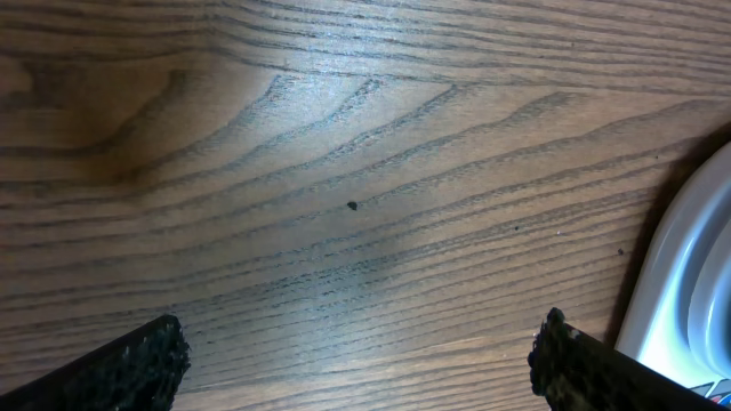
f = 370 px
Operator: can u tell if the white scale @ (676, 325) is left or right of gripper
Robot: right
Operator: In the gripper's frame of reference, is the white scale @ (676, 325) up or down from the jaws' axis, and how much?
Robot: down by 74 mm
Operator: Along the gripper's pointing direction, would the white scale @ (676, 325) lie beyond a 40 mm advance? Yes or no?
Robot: yes
